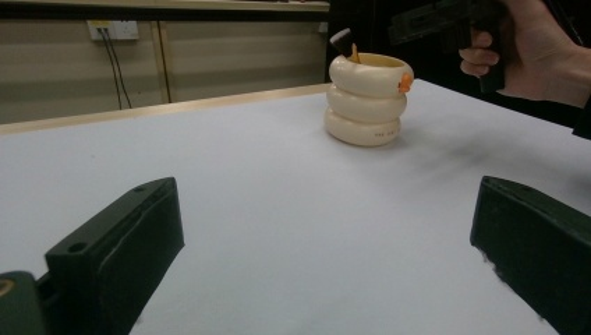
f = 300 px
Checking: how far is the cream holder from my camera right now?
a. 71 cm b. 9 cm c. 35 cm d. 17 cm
c
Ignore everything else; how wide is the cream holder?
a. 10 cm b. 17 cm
a
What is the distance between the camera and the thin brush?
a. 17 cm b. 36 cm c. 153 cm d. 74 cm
b
